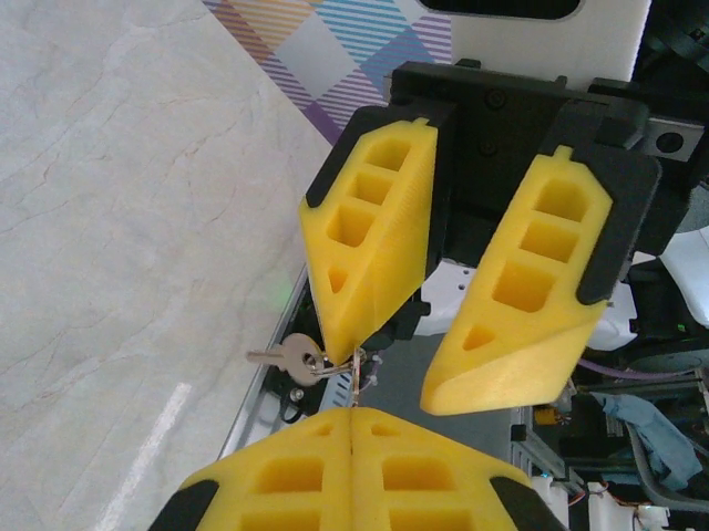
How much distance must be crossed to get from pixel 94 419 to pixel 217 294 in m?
0.148

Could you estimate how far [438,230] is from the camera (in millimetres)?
150

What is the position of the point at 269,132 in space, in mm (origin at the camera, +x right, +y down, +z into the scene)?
(-97, -167, 539)

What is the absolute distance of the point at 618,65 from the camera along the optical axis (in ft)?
0.371

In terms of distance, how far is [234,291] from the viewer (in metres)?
0.438

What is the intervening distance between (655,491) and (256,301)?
1.664m

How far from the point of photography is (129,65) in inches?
16.58

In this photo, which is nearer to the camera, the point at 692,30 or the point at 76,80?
the point at 692,30

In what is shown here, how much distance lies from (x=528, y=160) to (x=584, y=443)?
8.026 feet

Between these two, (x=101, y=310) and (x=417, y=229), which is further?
(x=101, y=310)

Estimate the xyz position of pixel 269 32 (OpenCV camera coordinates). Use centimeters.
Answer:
(-10.8, -32.3, 59.5)

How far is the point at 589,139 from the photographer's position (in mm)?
103

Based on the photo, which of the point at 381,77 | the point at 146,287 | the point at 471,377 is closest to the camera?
the point at 471,377

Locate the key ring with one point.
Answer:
(321, 363)

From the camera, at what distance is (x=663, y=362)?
404mm

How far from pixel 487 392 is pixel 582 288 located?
0.028 metres

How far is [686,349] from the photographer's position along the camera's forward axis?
38.9 cm

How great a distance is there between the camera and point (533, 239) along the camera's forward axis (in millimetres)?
97
